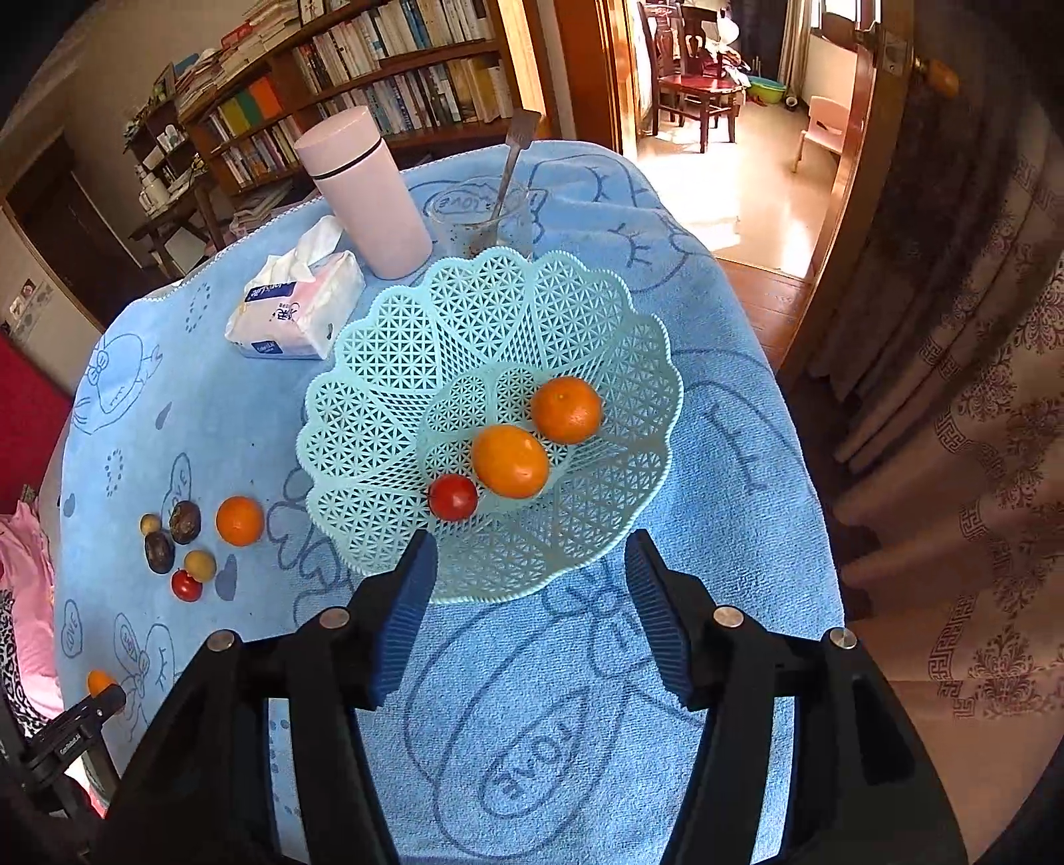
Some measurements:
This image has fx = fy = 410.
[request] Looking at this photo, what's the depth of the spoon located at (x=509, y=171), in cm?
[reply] 26.4 cm
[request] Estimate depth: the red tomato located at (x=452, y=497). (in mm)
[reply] 220 mm
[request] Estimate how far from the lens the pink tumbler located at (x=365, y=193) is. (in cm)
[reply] 26.0 cm
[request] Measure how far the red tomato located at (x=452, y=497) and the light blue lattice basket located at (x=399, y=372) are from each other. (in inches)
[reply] 4.0 in
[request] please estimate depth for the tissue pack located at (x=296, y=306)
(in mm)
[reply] 283 mm
